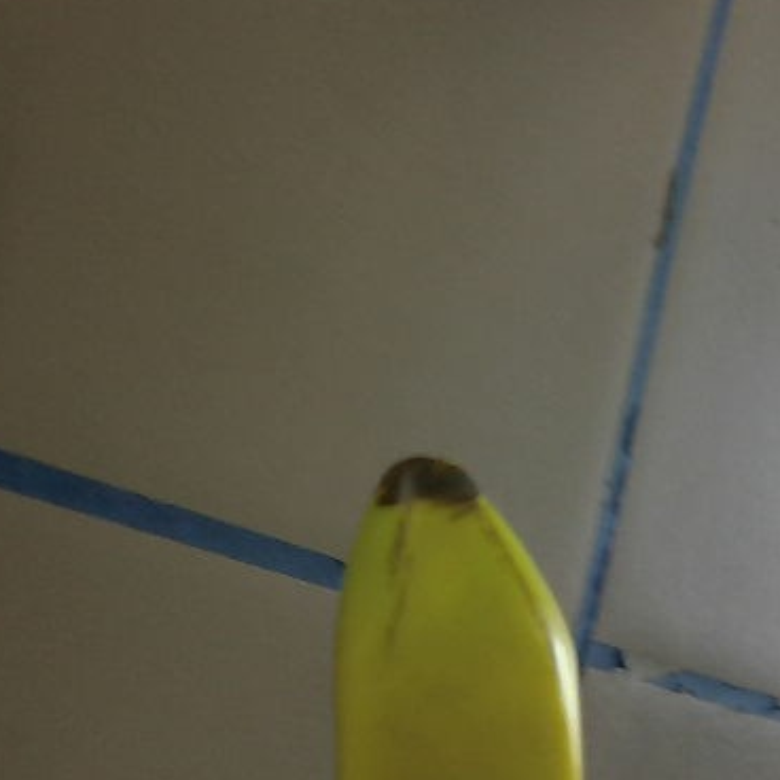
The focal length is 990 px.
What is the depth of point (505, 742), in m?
0.115
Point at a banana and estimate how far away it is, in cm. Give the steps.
Position in the image: (454, 653)
Edge pixels: (338, 645), (571, 645)
Apparent size = 571 − 338 = 233 px
Real size ≈ 2.9 cm
Depth = focal length × real size / apparent size = 990 × 2.9 / 233 = 12.3 cm
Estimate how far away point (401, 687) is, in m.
0.116
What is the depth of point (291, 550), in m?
0.313
